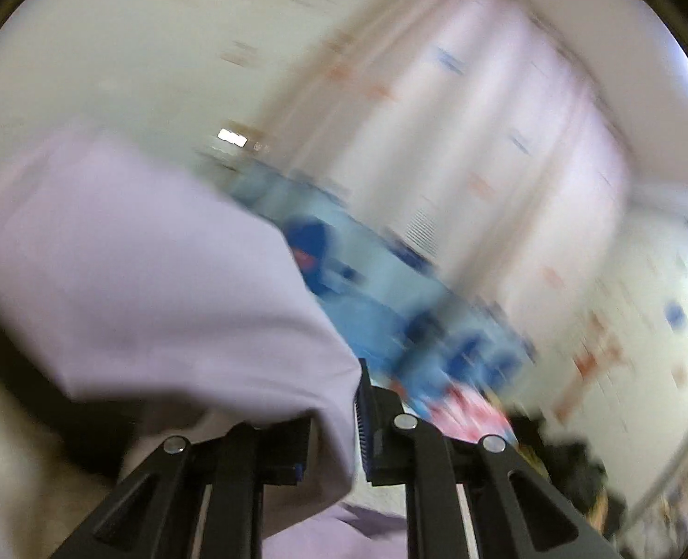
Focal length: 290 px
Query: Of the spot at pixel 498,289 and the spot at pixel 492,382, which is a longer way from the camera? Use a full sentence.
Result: Of the spot at pixel 498,289 and the spot at pixel 492,382, the camera is farther from the spot at pixel 492,382.
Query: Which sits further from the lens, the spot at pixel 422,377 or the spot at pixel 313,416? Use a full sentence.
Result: Depth comparison of the spot at pixel 313,416 and the spot at pixel 422,377: the farther is the spot at pixel 422,377.
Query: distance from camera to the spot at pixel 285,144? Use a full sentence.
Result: From where the picture was taken, the spot at pixel 285,144 is about 83.5 centimeters away.
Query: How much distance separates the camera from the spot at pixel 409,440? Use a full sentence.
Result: Measured from the camera, the spot at pixel 409,440 is 7.1 centimeters away.
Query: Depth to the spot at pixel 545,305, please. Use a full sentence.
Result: Along the camera's viewing axis, the spot at pixel 545,305 is 124.2 centimeters out.
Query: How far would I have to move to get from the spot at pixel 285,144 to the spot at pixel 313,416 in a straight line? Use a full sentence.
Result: From the spot at pixel 285,144 to the spot at pixel 313,416 it is 90.8 centimeters.
